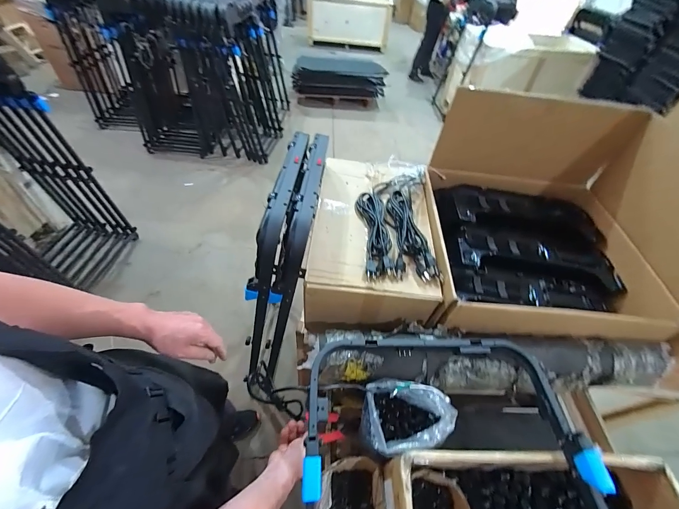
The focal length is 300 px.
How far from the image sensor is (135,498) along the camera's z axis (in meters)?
0.291

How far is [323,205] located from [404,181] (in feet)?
0.912

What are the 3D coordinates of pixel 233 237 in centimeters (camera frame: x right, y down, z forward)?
(-72.4, -11.8, 203.8)

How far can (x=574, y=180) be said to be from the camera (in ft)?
3.354

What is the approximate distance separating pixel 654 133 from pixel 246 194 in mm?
2141

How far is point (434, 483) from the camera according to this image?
63.8 cm

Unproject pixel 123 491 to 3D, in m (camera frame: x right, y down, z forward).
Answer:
(-0.201, 0.220, 0.276)

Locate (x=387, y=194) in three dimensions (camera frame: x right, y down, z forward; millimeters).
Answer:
(156, -195, 966)

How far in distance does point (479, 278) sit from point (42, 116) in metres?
2.017

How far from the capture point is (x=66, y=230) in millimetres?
1903

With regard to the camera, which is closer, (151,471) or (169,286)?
(151,471)

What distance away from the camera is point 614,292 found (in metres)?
0.858

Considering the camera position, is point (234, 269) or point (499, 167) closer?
point (499, 167)

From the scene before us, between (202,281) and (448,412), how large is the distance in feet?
5.467

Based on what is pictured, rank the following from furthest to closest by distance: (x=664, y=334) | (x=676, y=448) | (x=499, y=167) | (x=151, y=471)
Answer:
(x=676, y=448)
(x=499, y=167)
(x=664, y=334)
(x=151, y=471)

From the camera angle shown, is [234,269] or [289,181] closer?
[289,181]

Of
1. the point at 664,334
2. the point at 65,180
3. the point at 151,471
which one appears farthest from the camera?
the point at 65,180

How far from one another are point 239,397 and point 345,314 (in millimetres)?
885

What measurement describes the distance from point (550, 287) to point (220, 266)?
1.759m

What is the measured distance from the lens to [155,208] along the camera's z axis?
2.098 metres

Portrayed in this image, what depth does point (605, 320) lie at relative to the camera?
695 millimetres

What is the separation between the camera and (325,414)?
1.802ft

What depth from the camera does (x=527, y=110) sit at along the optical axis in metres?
0.842
